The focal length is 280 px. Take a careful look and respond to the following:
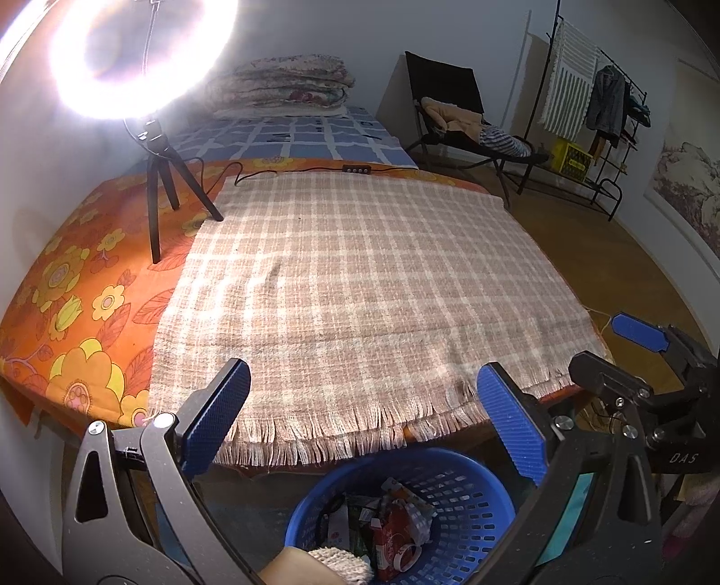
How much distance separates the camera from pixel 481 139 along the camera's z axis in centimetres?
104.2

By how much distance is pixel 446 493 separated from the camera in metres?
0.310

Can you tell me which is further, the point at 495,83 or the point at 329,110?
the point at 495,83

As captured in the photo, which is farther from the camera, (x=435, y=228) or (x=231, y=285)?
(x=435, y=228)

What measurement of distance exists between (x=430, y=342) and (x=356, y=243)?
18.6 centimetres

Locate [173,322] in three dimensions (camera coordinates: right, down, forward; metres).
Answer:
(-0.213, 0.043, 0.263)

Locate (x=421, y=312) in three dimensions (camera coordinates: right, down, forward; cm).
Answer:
(7.4, 3.4, 33.3)

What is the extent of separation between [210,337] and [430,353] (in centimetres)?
24.2

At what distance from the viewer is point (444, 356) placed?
291 mm

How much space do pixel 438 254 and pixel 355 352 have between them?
22.6 cm

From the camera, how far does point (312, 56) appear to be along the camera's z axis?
3.216ft

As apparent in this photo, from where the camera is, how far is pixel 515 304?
1.230 ft

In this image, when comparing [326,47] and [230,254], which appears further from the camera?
[326,47]

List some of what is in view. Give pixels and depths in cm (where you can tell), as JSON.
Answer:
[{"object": "orange flowered sheet", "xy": [81, 288]}, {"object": "blue plastic basket", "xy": [473, 500], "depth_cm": 26.1}, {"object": "black chair", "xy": [447, 81], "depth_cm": 140.9}, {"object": "small tripod", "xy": [166, 179], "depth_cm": 35.6}, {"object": "checked blanket", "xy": [360, 288], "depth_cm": 34.9}, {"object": "red carton", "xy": [396, 535]}]

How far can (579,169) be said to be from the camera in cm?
160.1

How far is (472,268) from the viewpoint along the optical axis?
16.53 inches

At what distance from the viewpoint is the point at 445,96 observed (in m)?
1.401

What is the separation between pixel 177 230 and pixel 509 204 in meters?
1.560
